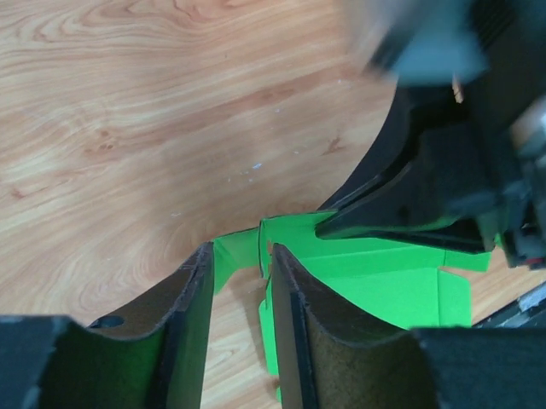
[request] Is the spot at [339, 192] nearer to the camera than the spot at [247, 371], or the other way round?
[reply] spot at [339, 192]
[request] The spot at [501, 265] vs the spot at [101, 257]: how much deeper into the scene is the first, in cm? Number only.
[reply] 10.0
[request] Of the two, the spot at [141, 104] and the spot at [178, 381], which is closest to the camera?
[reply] spot at [178, 381]
